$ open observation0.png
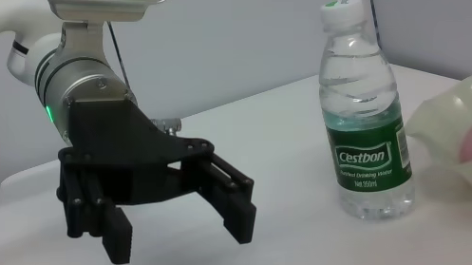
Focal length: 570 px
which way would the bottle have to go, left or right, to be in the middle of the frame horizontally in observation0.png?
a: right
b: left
b

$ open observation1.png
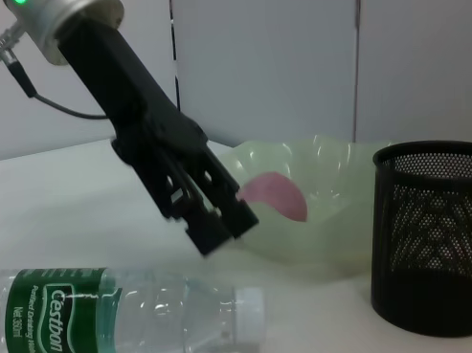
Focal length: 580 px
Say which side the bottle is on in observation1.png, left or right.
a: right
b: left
b

